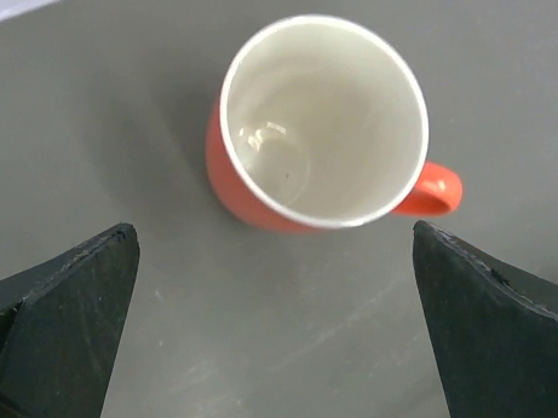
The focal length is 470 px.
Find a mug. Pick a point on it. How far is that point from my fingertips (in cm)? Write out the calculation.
Where the fingertips would meet: pixel (273, 234), depth: about 14.9 cm
Mug: pixel (316, 147), depth: about 26.7 cm
Forward = object depth - fingertip depth = 26.7 - 14.9 = 11.8 cm
Right of the fingertips: about 2.5 cm
Down from the fingertips: about -3.4 cm
Straight-line distance = sqrt(forward^2 + right^2 + down^2) = sqrt(11.8^2 + 2.5^2 + (-3.4)^2) = 12.5 cm
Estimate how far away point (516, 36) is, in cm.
33.5
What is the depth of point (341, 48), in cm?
19.3
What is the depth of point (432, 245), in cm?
12.9
